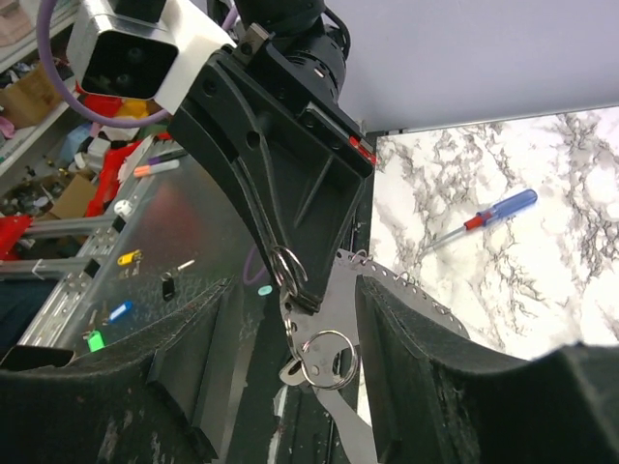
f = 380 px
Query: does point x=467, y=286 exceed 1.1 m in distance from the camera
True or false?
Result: False.
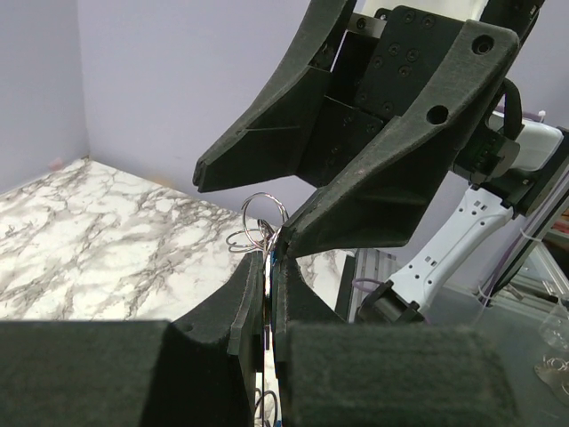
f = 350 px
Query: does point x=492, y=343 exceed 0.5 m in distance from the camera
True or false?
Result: True.
